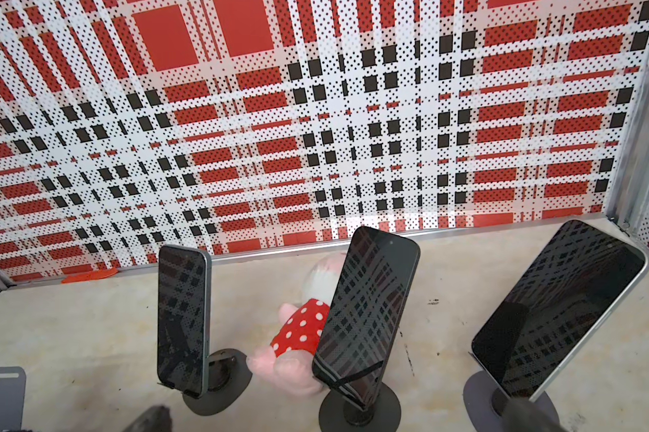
quick one: in the image, would the fuzzy pink plush toy go down or up to get to the stand at <357, 430>? down
To end up at the dark phone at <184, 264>, should the stand at <357, 430> be nudged left or right? left
Where the fuzzy pink plush toy at <279, 362> currently is, that's where the dark phone at <184, 264> should go; what's the move in the camera's left/right, up/down and forward/back directions? Roughly is fine. right by 0.10 m, down by 0.09 m, back by 0.02 m
